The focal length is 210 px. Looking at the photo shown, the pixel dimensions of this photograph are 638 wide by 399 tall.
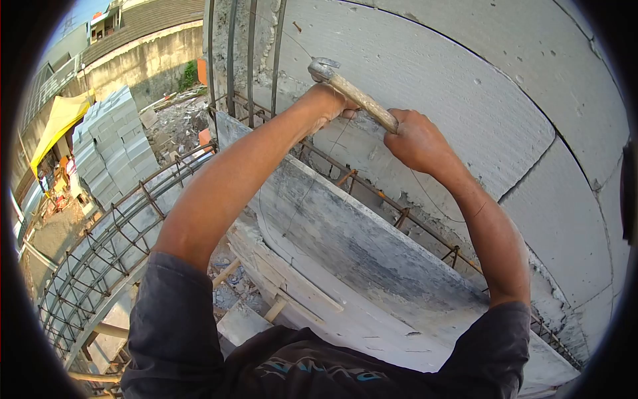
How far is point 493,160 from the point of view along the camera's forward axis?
0.248 meters

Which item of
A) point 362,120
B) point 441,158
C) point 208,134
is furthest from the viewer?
point 208,134

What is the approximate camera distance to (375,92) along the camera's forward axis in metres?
0.320

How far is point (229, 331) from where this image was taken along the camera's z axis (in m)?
0.999

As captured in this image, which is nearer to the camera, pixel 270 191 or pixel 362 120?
pixel 362 120

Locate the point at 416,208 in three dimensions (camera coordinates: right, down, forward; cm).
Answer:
(20.4, 3.3, 41.9)

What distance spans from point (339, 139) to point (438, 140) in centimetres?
22.7

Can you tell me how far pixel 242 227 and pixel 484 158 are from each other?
2.366 feet

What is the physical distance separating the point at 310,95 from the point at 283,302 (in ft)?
4.416

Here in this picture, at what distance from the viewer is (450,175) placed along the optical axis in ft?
0.711

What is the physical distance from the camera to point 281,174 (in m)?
0.351

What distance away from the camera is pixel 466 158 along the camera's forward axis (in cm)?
28.1

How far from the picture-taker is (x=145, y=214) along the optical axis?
0.483 meters

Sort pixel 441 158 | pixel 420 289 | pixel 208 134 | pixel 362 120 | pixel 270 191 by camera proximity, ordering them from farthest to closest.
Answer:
1. pixel 208 134
2. pixel 270 191
3. pixel 362 120
4. pixel 420 289
5. pixel 441 158

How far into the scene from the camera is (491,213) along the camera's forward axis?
0.638 feet

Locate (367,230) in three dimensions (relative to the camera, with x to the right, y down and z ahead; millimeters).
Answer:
(65, 55, 299)

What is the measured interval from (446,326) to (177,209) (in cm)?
51.0

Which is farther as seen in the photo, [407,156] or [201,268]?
[407,156]

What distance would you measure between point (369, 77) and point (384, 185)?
0.224 meters

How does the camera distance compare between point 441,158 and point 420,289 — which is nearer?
point 441,158

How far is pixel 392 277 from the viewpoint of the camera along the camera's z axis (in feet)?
1.075

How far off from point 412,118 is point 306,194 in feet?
0.667

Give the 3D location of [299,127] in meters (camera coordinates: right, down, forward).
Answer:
(-0.033, -0.089, 0.261)
